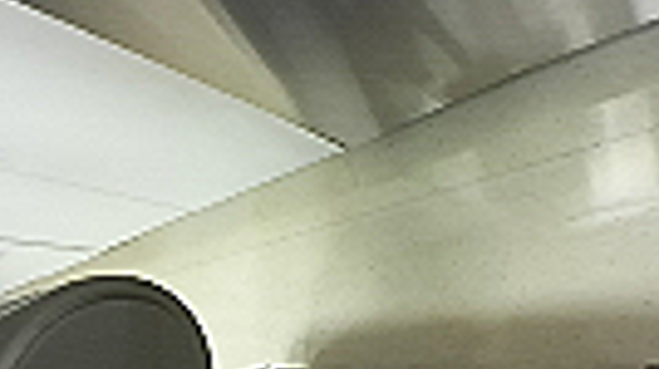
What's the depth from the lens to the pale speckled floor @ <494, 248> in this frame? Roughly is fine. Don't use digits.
sixty-eight centimetres
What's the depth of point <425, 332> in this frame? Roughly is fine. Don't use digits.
seventy-two centimetres
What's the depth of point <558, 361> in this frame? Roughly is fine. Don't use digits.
sixty centimetres
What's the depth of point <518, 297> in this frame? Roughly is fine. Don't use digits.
sixty-four centimetres
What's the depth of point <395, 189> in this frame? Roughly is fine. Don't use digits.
eighty-one centimetres
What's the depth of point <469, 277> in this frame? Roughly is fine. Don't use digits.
sixty-nine centimetres
